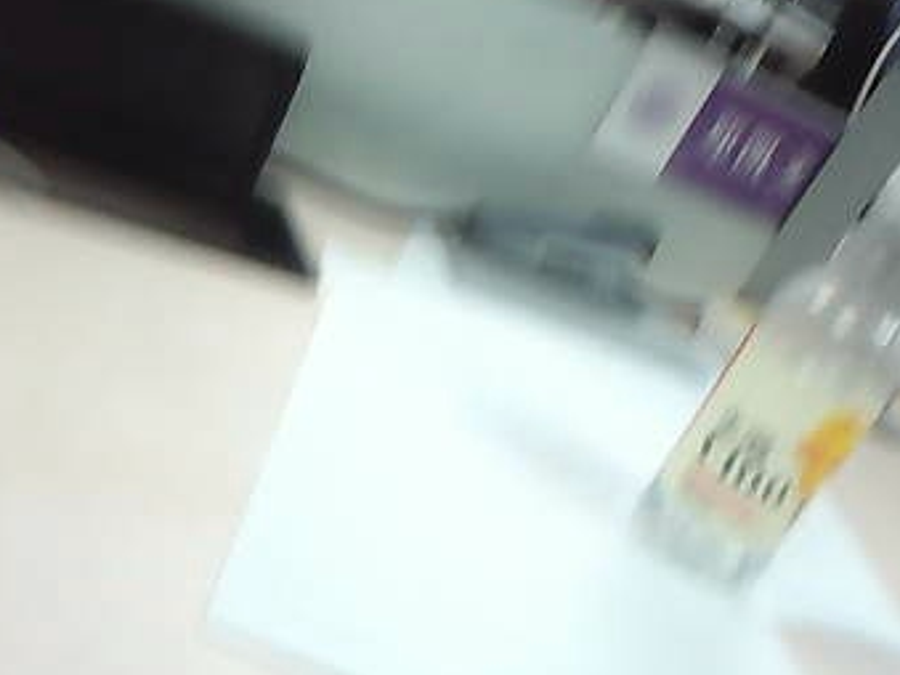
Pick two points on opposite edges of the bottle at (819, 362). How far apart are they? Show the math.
True span ≈ 6.1 cm
Opposite edges: (757, 322), (885, 405)
Span in the image = √((885 − 757)² + (405 − 322)²) = 153 px
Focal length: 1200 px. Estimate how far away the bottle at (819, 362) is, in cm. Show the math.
Depth = focal length × true span / span in the image = 1200 × 6.1 / 153 = 47.8 cm
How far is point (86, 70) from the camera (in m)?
0.603
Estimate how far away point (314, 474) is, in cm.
45.6
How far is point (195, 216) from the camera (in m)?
0.601
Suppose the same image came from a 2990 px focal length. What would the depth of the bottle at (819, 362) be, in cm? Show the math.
Depth = focal length × true span / span in the image = 2990 × 6.1 / 153 = 119.2 cm
